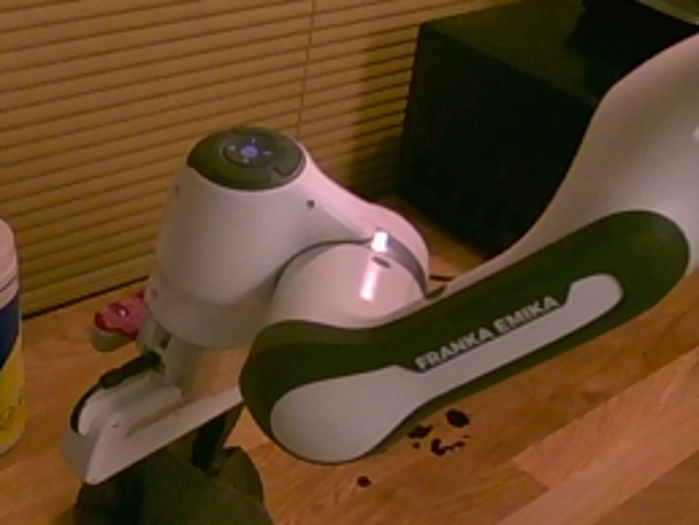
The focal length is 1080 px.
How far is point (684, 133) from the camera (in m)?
0.533
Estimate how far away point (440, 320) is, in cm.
56.9
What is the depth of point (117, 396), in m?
0.728
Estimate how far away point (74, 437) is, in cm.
74.8
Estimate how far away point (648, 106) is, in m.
0.548
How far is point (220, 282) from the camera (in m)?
0.670
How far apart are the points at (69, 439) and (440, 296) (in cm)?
30.6
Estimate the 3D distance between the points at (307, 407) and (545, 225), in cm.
16.2
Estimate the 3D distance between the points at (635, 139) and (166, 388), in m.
0.352
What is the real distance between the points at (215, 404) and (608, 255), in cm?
35.9
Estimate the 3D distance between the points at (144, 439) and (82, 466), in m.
0.048
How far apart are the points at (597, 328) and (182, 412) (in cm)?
32.7
